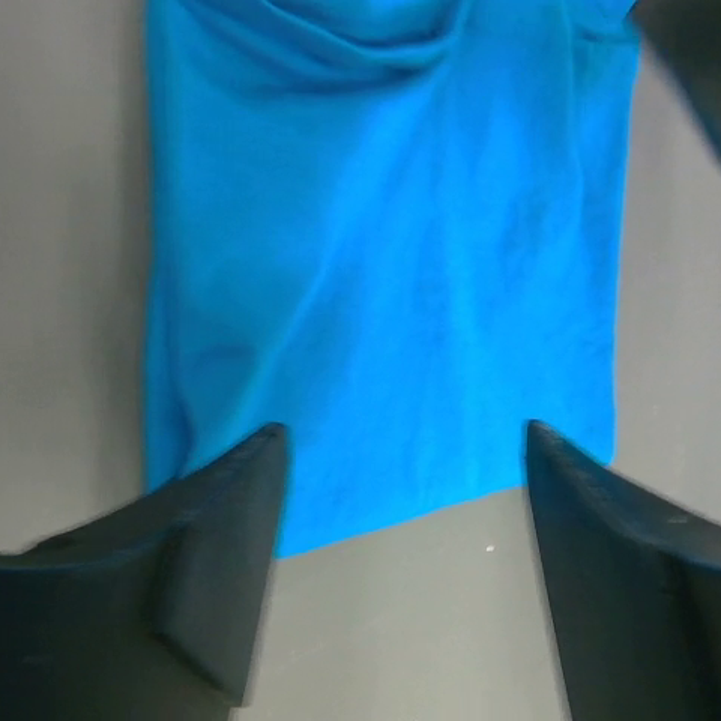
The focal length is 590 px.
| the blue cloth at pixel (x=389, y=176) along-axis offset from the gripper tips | 0.094 m |
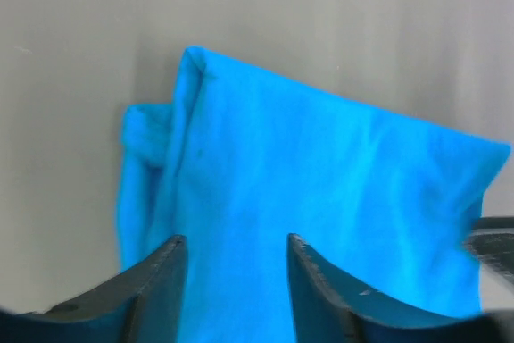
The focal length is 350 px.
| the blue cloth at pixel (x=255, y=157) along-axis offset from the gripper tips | 0.047 m |
